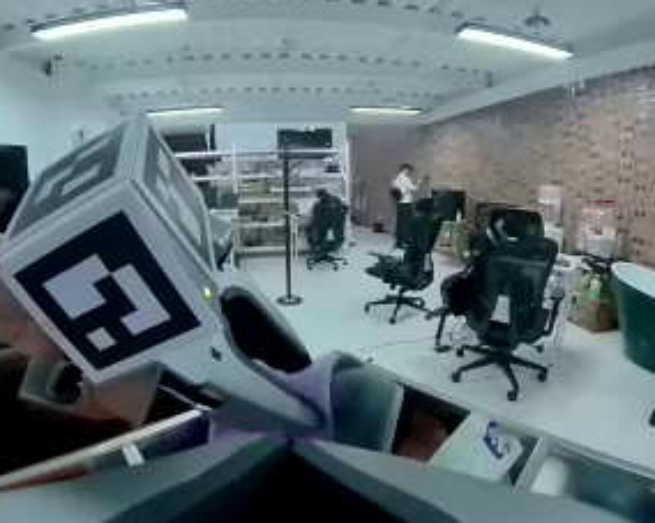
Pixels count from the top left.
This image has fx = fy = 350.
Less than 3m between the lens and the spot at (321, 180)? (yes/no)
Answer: no
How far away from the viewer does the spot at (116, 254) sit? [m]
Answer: 0.11
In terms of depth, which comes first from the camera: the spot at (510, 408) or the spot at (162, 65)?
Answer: spot at (510, 408)
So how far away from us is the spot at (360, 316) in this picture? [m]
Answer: 3.23
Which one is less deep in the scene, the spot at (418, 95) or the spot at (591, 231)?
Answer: spot at (591, 231)
